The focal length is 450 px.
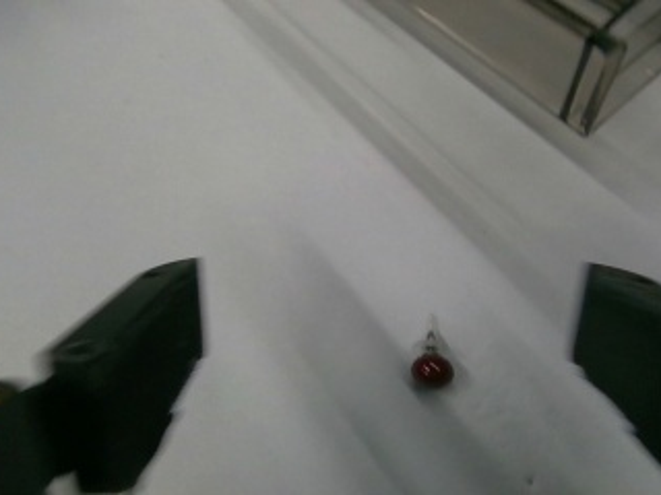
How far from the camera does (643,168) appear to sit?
13.1 cm

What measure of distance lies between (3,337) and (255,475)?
0.11 metres

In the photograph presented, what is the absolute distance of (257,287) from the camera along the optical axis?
0.15 metres

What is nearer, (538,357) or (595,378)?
(595,378)

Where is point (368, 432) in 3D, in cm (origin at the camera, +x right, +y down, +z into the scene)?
(1.1, 5.2, 12.5)

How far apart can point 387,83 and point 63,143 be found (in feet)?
0.45

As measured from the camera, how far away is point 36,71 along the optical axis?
21.3 cm

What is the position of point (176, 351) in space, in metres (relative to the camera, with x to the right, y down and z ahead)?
(-0.027, 0.018, 0.079)

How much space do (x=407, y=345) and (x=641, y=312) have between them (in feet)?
0.23

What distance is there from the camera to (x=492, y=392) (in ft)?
0.40

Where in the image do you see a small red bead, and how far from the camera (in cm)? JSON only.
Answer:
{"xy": [432, 370], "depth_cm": 11.8}

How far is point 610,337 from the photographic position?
78 millimetres

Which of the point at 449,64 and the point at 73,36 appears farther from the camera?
the point at 73,36

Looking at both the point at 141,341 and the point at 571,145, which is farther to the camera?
the point at 571,145

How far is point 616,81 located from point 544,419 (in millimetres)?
83

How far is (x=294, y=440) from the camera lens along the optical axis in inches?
5.09

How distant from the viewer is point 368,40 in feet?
0.56

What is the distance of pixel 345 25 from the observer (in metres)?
0.18
